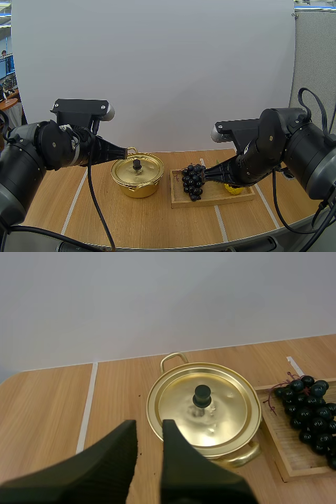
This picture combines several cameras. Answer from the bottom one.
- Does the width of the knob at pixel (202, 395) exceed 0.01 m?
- yes
